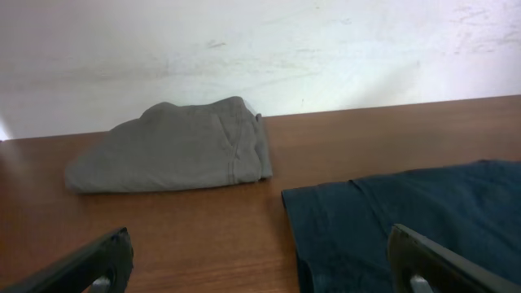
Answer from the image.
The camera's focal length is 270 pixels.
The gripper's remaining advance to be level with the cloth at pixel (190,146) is 34.3 cm.
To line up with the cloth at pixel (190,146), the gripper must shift left.
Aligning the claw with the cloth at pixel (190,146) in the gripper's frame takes 12.2 cm to the left and 13.0 cm down.
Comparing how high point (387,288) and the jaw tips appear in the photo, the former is lower.
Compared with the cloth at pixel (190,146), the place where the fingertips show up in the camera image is lower.
